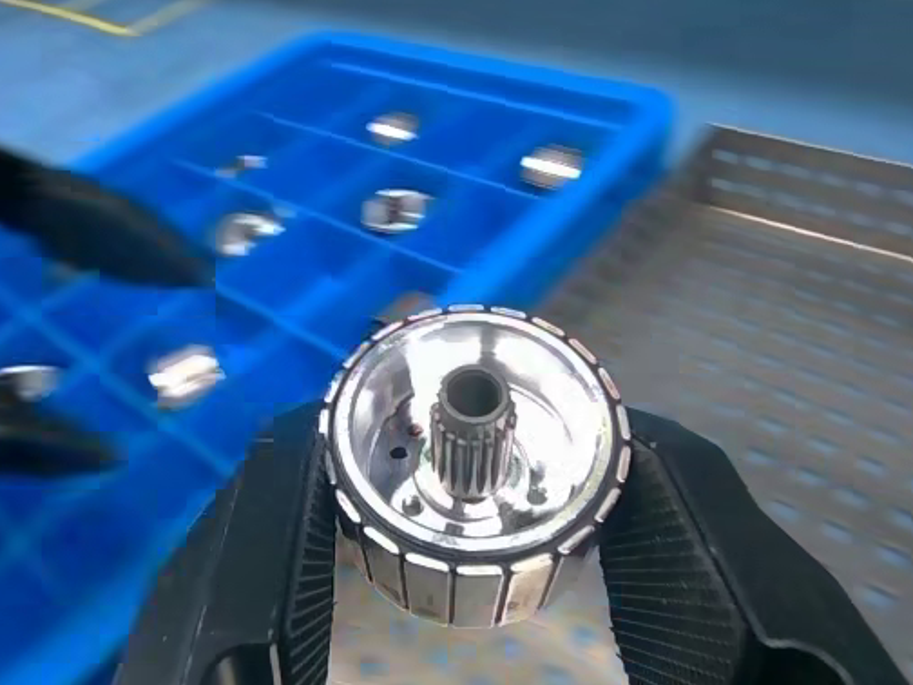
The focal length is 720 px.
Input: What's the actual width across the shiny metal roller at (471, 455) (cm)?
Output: About 3.5 cm.
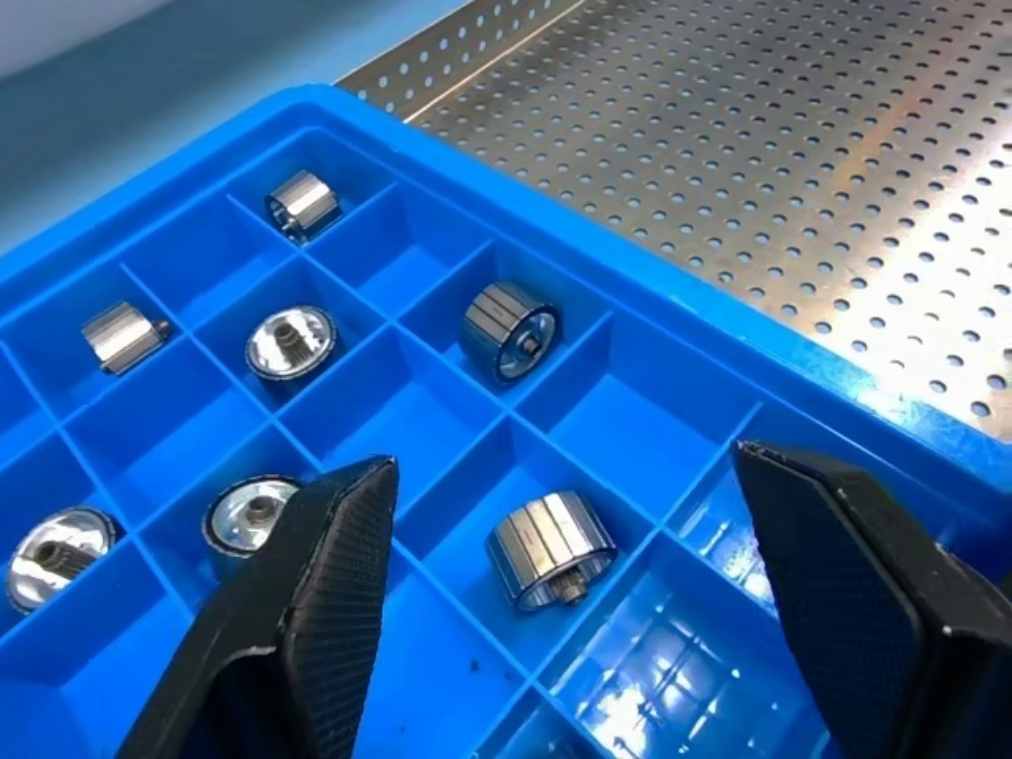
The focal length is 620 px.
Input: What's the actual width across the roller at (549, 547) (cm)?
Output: About 3.2 cm.
